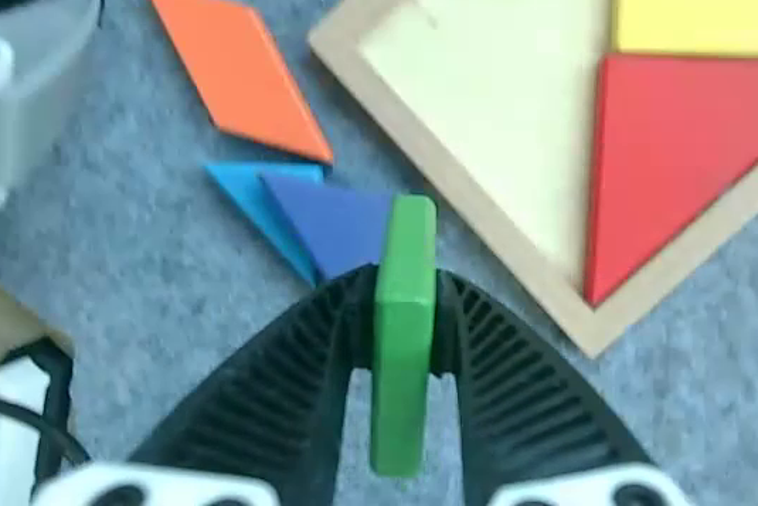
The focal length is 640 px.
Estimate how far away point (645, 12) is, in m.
0.174
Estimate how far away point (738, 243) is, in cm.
18.5
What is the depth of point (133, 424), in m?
0.195
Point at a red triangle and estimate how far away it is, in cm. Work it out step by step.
Position in the image: (686, 124)
Endpoints: (606, 56), (726, 189)
Apparent span = sqrt((726 - 606)**2 + (189 - 56)**2) = 179 px
True span ~ 4.9 cm
Depth = focal length * true span / apparent span = 640 * 4.9 / 179 = 17.5 cm
